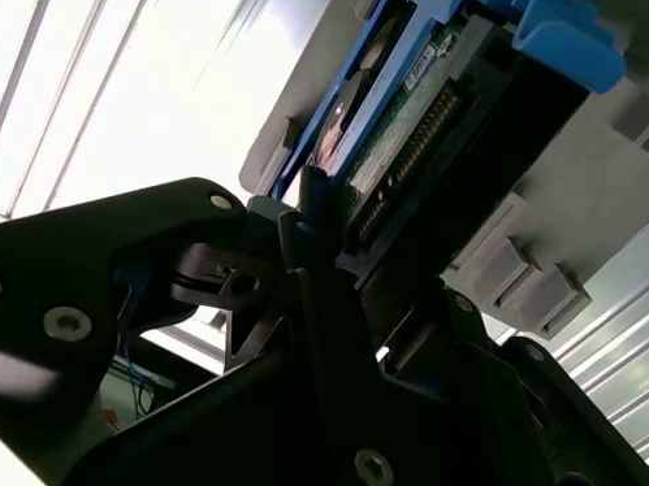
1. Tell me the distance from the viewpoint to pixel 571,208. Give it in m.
0.281 metres
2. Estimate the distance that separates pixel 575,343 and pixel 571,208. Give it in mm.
107 millimetres
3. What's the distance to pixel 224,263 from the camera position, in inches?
4.2 inches
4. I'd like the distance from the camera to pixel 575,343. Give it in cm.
33.9 centimetres
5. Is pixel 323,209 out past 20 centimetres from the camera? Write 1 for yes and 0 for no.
0
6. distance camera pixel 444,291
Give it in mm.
124 millimetres
